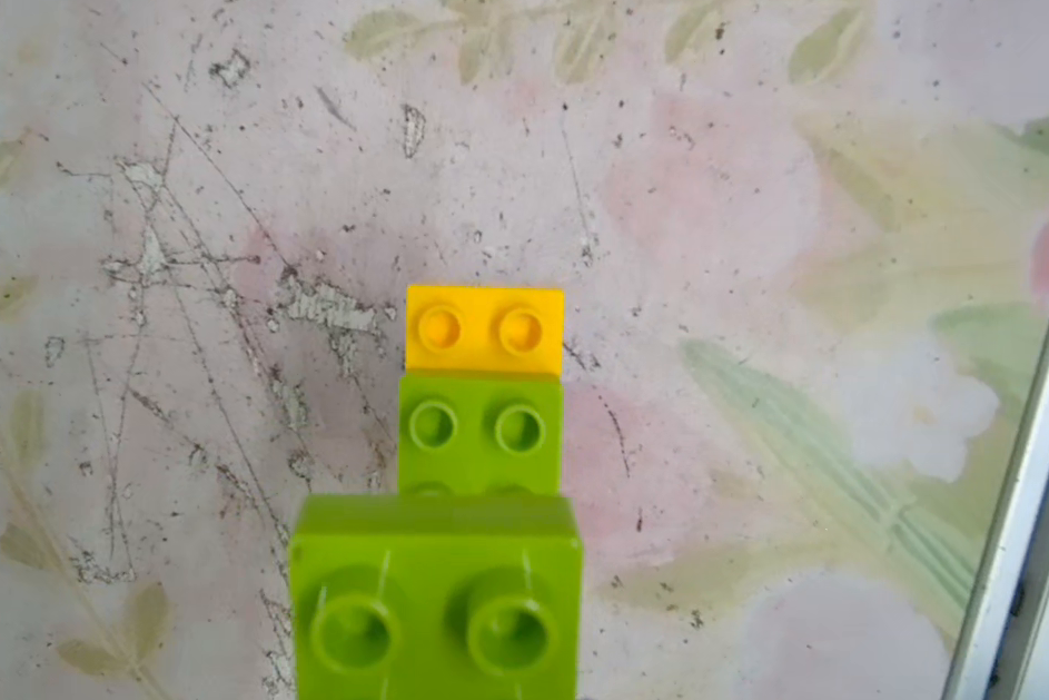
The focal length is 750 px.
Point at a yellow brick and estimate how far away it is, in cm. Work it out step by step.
Pixel: (491, 329)
Opposite edges: (406, 325), (562, 333)
Size in pixels = √((562 - 406)² + (333 - 325)²) = 156 px
True size ≈ 3.1 cm
Distance from the camera = focal length × true size / size in pixels = 750 × 3.1 / 156 = 14.9 cm
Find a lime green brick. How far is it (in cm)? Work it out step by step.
Pixel: (476, 422)
Opposite edges: (399, 431), (559, 436)
Size in pixels = √((559 - 399)² + (436 - 431)²) = 160 px
True size ≈ 2.9 cm
Distance from the camera = focal length × true size / size in pixels = 750 × 2.9 / 160 = 13.6 cm
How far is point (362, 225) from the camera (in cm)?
24.8
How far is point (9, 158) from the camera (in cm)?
25.9
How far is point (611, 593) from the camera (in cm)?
25.3
